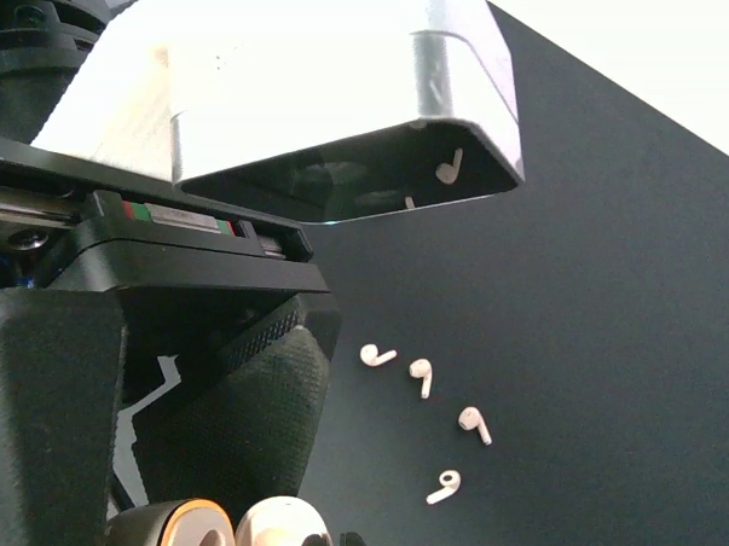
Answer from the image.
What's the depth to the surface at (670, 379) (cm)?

~47.7 centimeters

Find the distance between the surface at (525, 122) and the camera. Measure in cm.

~62.4 centimeters

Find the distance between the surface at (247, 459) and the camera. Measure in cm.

~11.9 centimeters

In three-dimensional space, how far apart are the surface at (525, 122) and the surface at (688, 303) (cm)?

~25.9 centimeters

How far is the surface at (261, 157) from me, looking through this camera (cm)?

~7.7 centimeters

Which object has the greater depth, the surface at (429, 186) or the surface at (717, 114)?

the surface at (717, 114)

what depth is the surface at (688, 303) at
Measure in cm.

~52.0 centimeters

